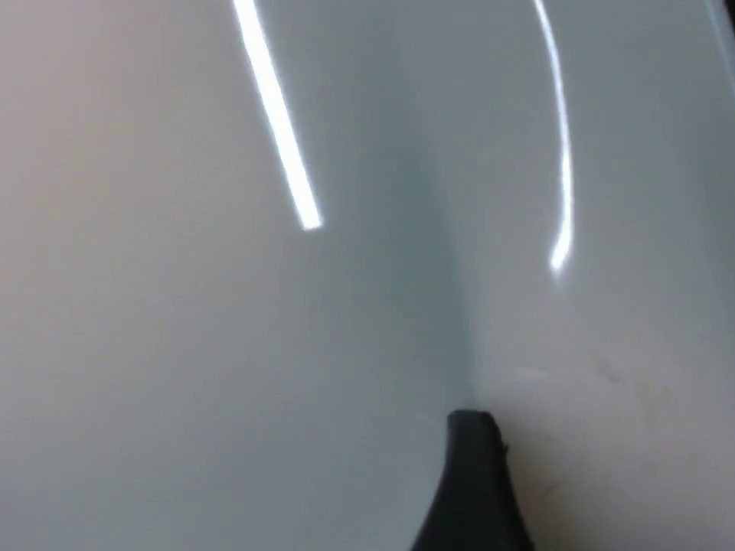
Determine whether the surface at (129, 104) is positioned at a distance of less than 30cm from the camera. yes
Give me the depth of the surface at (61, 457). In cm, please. about 13.8cm
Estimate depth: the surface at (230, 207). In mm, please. about 131mm
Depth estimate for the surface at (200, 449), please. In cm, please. about 13.4cm
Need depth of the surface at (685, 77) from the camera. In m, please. about 0.112m
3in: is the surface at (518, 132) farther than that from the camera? yes
